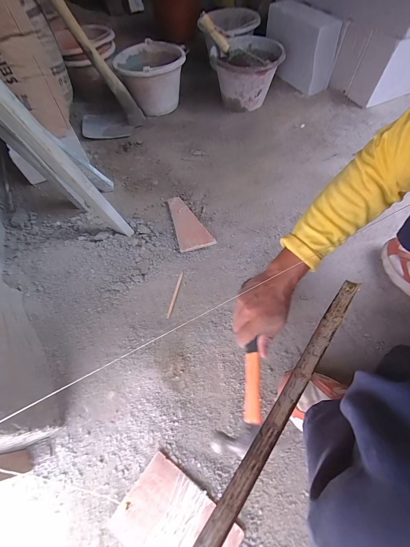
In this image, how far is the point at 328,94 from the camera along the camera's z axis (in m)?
1.008

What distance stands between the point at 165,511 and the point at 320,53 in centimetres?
139.4

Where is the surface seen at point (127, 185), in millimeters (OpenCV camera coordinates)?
(-249, -282, 790)

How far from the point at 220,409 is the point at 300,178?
69.9cm

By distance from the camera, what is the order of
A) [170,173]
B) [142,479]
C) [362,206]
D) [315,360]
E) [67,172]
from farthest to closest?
[170,173]
[67,172]
[142,479]
[362,206]
[315,360]

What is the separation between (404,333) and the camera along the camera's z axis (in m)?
0.527

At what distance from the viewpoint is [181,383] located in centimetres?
49.6

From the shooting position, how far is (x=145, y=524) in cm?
38.4

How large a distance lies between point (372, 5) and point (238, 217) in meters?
0.825

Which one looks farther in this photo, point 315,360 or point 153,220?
point 153,220

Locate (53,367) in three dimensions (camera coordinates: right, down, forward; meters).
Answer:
(-0.314, 0.196, 0.512)

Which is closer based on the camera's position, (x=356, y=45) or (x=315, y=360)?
(x=315, y=360)

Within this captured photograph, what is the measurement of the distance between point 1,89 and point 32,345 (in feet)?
1.470

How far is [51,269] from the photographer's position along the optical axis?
0.570 metres

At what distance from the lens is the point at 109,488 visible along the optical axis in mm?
423

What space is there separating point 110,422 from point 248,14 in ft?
5.017

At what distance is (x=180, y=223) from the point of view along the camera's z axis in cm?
67.7

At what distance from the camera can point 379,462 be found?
101 millimetres

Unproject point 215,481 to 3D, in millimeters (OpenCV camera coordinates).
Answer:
(18, 351, 415)

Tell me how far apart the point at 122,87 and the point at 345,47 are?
82.4cm

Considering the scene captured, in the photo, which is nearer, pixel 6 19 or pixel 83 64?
pixel 6 19

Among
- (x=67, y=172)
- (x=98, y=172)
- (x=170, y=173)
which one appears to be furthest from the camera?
(x=170, y=173)

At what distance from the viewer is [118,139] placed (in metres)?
0.898
